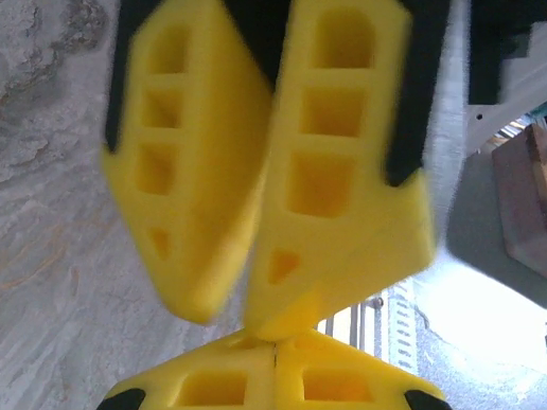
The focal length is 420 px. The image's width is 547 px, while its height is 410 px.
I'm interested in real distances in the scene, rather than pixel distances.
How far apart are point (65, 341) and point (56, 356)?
0.011 metres

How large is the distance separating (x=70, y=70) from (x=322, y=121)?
428 mm

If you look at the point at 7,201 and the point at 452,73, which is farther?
the point at 7,201

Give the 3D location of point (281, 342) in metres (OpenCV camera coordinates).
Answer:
(0.001, 0.026, 0.080)

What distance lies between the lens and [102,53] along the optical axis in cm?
44.9

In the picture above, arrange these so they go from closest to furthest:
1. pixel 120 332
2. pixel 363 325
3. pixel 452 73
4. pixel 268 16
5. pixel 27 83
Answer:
pixel 452 73 < pixel 268 16 < pixel 120 332 < pixel 27 83 < pixel 363 325

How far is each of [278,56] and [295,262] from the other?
57 mm

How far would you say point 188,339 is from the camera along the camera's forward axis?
1.147ft

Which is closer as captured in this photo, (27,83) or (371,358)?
(371,358)

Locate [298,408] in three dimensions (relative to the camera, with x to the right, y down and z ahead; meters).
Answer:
(0.004, 0.029, 0.060)

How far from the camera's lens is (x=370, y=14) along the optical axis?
0.210 feet

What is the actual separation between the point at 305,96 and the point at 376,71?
0.012m

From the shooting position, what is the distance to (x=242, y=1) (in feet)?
0.283

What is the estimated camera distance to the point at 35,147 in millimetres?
363

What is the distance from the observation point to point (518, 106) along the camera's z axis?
369mm

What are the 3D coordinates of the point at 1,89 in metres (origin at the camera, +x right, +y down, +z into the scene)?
(-0.250, -0.106, 0.372)

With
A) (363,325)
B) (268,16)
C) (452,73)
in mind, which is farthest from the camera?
(363,325)

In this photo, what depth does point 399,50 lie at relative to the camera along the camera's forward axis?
6.1 centimetres

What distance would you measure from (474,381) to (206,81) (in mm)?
523

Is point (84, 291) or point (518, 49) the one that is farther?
point (84, 291)

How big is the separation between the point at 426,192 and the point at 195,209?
1.61 inches

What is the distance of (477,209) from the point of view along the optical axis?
663 millimetres

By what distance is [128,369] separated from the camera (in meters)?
0.317
